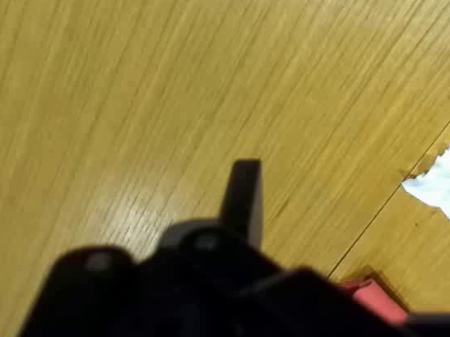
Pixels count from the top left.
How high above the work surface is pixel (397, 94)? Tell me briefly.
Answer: Its height is 0.0 inches.
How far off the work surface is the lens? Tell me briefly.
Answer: The camera is at 19.4 inches.
